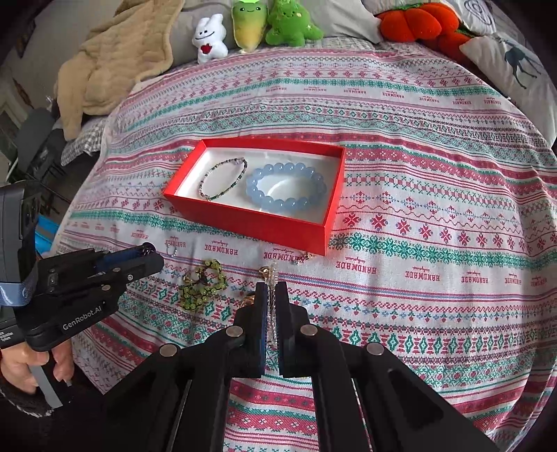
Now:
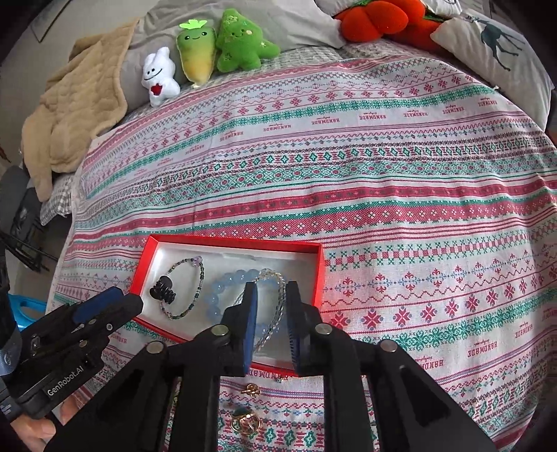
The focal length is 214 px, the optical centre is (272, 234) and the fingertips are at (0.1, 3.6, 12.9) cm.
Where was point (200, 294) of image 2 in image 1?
[242, 178]
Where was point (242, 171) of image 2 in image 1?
[284, 112]
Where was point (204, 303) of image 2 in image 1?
[245, 184]
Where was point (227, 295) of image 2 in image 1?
[265, 182]
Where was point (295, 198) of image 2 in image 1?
[324, 134]
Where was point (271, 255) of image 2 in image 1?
[305, 156]
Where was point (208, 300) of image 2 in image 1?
[248, 182]
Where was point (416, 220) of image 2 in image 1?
[418, 165]
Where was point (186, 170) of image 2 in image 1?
[234, 107]
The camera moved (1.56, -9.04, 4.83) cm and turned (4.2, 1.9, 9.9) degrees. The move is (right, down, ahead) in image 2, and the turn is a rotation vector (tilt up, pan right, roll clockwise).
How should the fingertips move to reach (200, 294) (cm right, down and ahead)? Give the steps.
In image 1: (242, 178)
Lens distortion: small
Corrected for the turn = (242, 178) rotated by (-4.2, -1.9, -9.9) degrees = (228, 201)
Shift in y = 201 - 294 = -93 px
Pixels from centre = 201 - 234 = -33 px
Depth = (focal length * move down - pixels from centre * move ahead) / shift = (214 * (-9.04) - (-33) * 4.83) / (-93) = (-1934.56 - (-159.39)) / (-93) = -1775.17 / (-93) = 19.1 cm
Right of the camera ~ -6.8 cm
Down from the camera ~ 5.7 cm
Offset = (right, down, depth) - fingertips = (-6.8, 5.7, 19.1) - (0.1, 3.6, 12.9) = (-6.9, 2.1, 6.2) cm
Between the fingers? no
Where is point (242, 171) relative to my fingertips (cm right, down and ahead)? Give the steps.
In image 1: (284, 112)
Lens distortion: too large to triangulate
Depth by eye ~ 26.8 cm
Right of the camera ~ -3.9 cm
Down from the camera ~ -8.3 cm
Offset = (right, down, depth) - fingertips = (-3.9, -8.3, 26.8) - (0.1, 3.6, 12.9) = (-4.0, -11.9, 13.9) cm
Between the fingers? no
